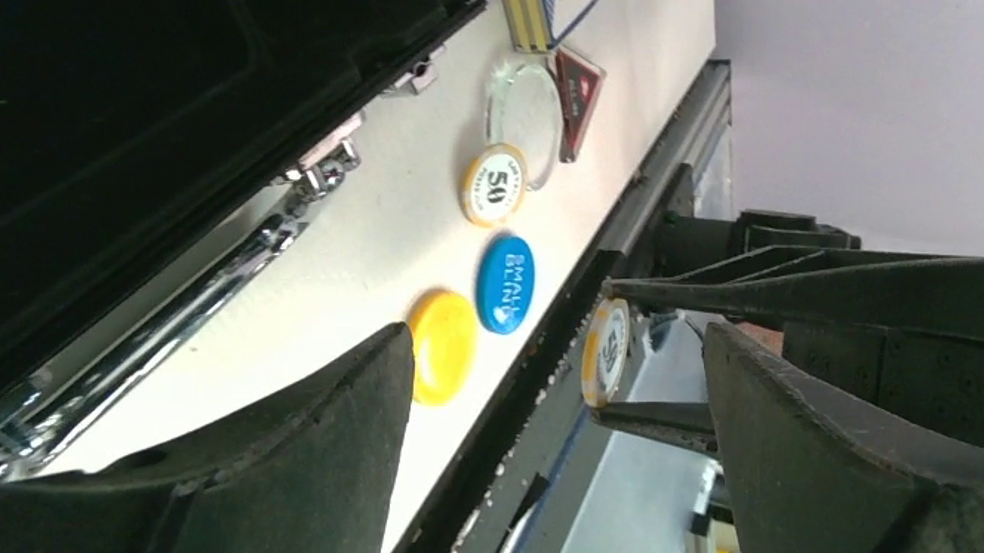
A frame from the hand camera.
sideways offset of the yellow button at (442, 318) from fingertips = 51 millimeters left
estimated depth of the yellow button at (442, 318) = 274 millimeters
